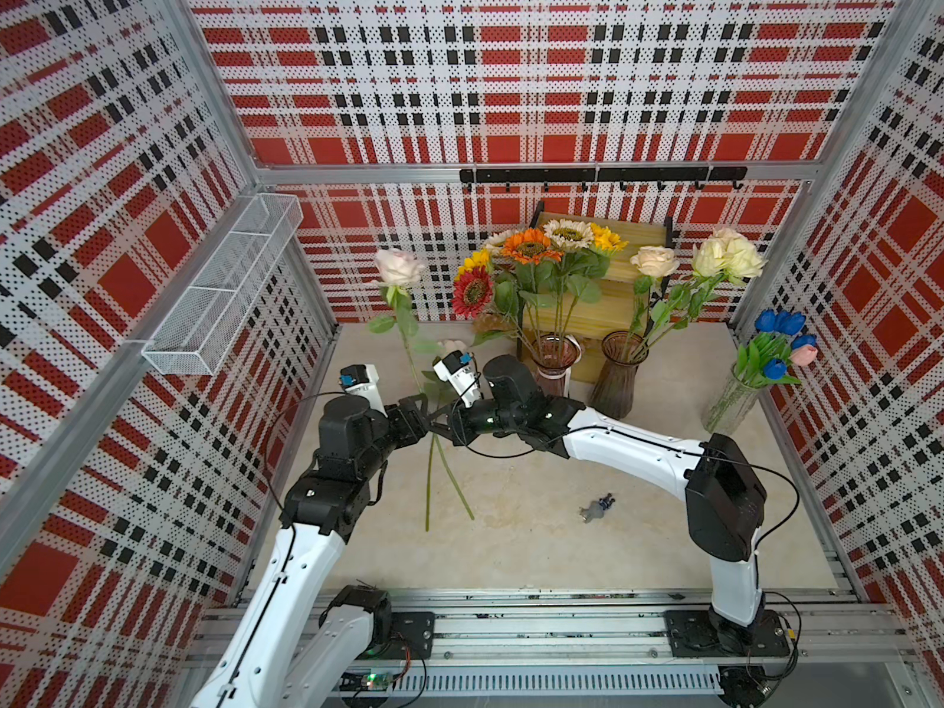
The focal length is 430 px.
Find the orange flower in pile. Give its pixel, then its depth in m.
(528, 248), 0.752 m
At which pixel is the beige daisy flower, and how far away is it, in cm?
(573, 238), 74.9 cm
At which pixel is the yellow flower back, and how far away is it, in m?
(481, 256), 0.754 m
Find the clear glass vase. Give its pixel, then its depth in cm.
(740, 399), 89.7 cm
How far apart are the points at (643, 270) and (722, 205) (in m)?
0.368
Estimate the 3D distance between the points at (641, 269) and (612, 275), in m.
0.063
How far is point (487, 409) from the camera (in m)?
0.694
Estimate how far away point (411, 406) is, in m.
0.672
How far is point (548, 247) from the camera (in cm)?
75.8
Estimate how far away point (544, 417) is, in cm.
63.2
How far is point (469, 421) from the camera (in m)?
0.699
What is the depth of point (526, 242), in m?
0.774
